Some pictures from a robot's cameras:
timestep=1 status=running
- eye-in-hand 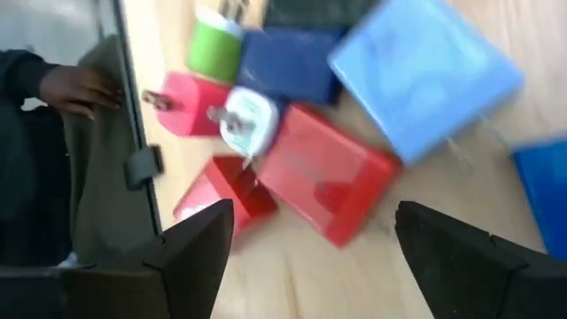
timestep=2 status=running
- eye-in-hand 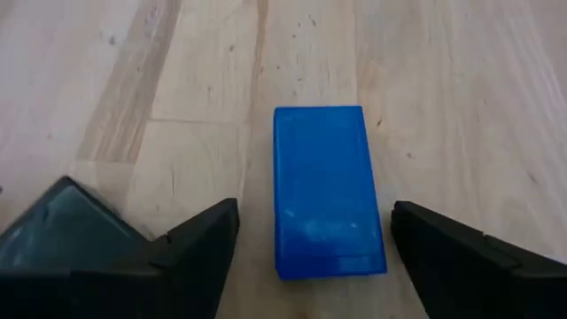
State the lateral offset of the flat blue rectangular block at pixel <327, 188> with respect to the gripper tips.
Right: 0.004 m.
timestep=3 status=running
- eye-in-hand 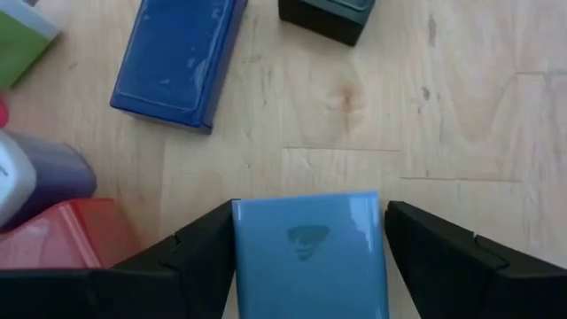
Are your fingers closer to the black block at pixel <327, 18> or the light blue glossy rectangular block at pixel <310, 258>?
The light blue glossy rectangular block.
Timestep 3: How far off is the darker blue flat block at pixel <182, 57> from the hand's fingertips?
0.072 m.
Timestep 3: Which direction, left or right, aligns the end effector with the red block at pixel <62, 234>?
Left.
